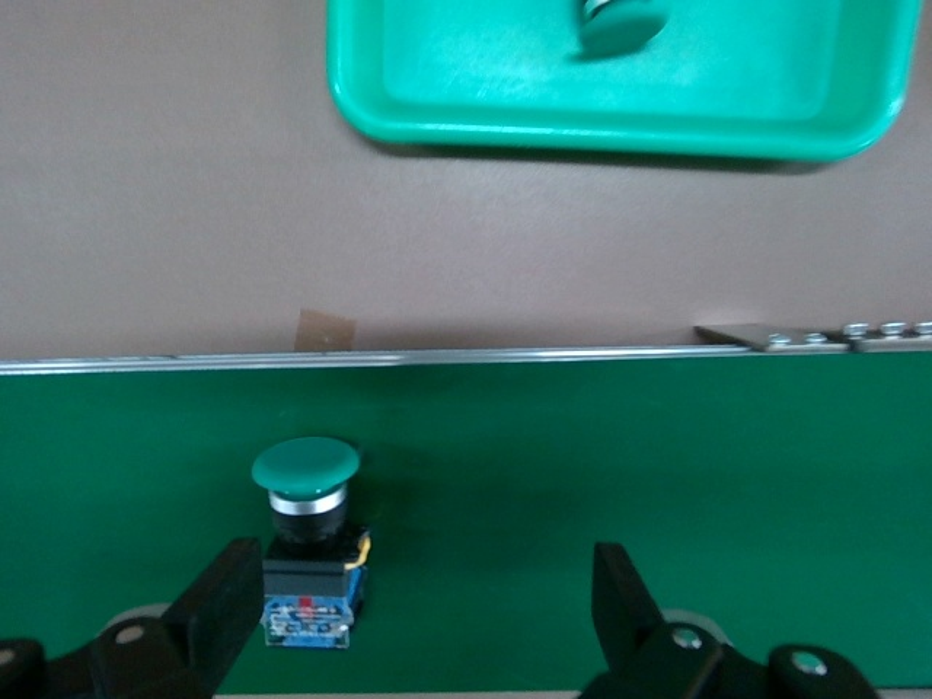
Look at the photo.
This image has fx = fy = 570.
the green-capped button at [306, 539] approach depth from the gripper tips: 4.5 cm
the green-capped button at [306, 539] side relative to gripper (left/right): Left
